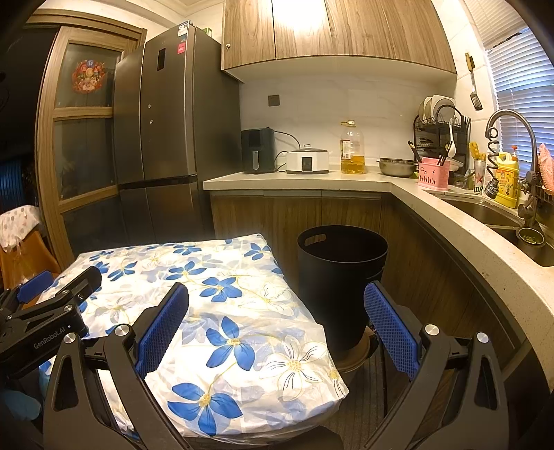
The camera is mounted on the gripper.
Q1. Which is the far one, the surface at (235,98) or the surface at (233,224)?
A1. That would be the surface at (235,98).

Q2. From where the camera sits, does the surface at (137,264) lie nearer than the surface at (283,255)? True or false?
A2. true

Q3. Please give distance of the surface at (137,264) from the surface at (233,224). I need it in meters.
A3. Just about 0.693 metres.

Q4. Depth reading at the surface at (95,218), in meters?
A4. 1.084 metres or so.

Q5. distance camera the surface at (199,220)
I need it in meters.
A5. It's 1.121 metres away.

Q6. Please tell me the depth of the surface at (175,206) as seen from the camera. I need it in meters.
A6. Somewhere near 1.089 metres.

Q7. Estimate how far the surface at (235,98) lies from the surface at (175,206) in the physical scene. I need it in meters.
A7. Close to 0.926 metres.

